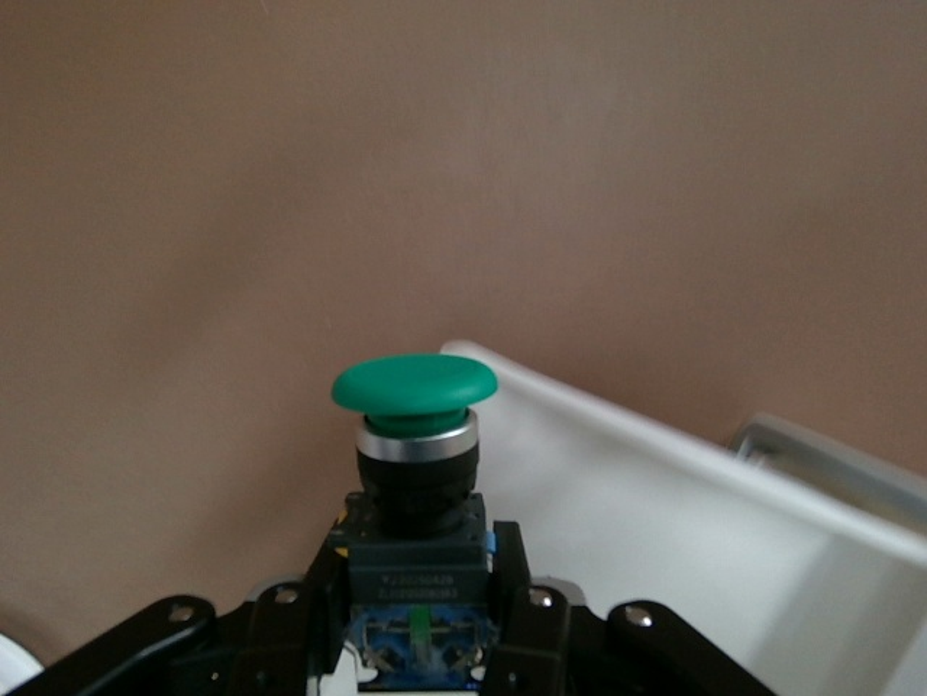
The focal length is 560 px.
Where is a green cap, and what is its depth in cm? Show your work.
Position in the image: (416, 395)
Edges: (332, 395), (490, 395)
Size in pixels = 490 - 332 = 158 px
True size ≈ 3.6 cm
Distance = focal length * true size / size in pixels = 560 * 3.6 / 158 = 12.8 cm
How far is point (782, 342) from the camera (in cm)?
29.7
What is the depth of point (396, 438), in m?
0.124
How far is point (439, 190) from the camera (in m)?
0.295
